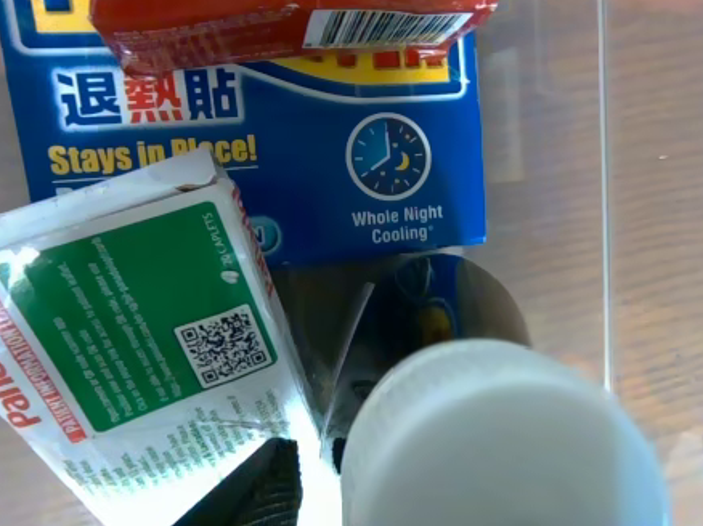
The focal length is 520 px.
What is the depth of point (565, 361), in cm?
18.1
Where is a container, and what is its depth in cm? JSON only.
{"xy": [641, 79], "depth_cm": 17.3}
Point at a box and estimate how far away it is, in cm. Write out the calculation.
Position in the image: (341, 133)
Endpoints: (13, 106), (482, 164)
Size in the image = sqrt((482 - 13)^2 + (164 - 106)^2) = 473 px
Real size ≈ 10.2 cm
Distance from the camera = focal length * real size / size in the image = 520 * 10.2 / 473 = 11.2 cm
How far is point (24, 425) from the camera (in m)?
0.088
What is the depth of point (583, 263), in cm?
17.7
